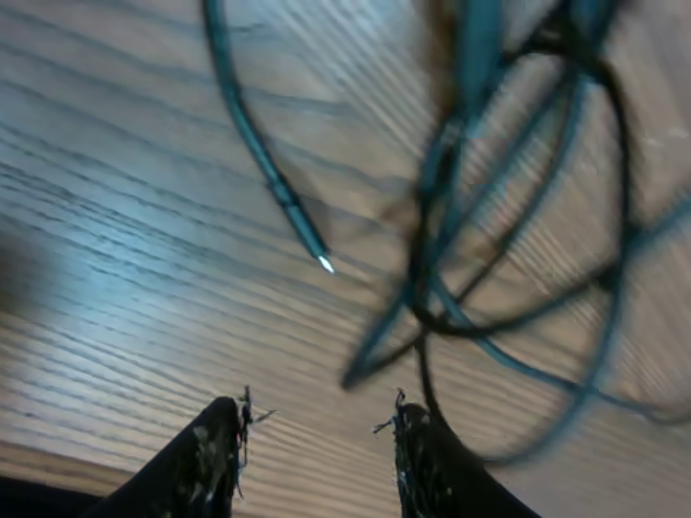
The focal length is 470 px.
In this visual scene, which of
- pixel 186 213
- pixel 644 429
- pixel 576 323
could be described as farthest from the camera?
pixel 644 429

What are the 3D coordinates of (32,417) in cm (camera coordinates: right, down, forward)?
(-12.3, 6.2, 17.6)

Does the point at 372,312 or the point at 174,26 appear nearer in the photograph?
the point at 174,26

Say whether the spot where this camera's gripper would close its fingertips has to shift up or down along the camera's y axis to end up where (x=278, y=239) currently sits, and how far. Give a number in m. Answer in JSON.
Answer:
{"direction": "up", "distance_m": 0.041}

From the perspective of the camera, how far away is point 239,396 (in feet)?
0.658

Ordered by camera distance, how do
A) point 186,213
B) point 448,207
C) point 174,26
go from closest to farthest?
point 174,26 → point 186,213 → point 448,207

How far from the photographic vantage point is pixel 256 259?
0.539 feet

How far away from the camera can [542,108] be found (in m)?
0.162

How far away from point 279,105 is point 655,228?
17.7cm

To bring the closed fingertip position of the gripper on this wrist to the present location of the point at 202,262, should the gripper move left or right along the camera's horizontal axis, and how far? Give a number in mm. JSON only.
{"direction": "left", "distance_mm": 44}

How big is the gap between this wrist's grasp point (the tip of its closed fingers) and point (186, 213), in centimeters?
8.5

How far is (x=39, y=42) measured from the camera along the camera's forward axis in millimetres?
111

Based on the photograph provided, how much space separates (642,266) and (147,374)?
22.7cm

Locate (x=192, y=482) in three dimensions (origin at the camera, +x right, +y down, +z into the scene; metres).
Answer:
(-0.021, 0.031, 0.064)

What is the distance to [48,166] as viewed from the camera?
0.419 feet

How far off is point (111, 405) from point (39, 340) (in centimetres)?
4.2

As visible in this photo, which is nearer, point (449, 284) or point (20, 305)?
point (20, 305)

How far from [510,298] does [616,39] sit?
0.352ft

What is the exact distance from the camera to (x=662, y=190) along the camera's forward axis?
7.92 inches

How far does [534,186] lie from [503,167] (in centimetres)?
1.8

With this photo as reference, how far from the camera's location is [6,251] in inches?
5.42

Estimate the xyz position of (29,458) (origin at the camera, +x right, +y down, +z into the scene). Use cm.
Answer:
(-13.2, 8.3, 18.8)

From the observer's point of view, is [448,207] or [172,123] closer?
[172,123]

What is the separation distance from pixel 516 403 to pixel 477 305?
0.293 feet

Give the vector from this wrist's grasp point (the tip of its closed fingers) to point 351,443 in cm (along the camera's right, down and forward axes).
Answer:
(0.9, 6.2, 14.9)

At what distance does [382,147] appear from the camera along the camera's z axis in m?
0.153

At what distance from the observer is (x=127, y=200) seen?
0.458 ft
